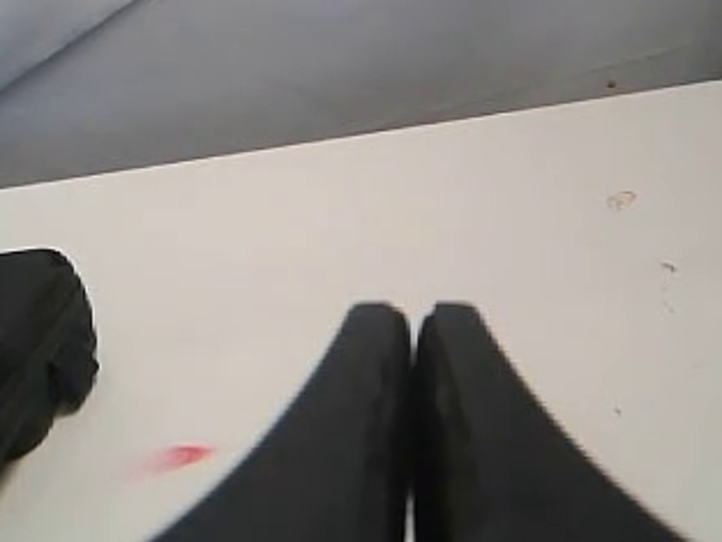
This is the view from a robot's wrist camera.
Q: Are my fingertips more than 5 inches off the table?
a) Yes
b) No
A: a
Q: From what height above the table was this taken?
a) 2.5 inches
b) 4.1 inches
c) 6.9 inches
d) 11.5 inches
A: d
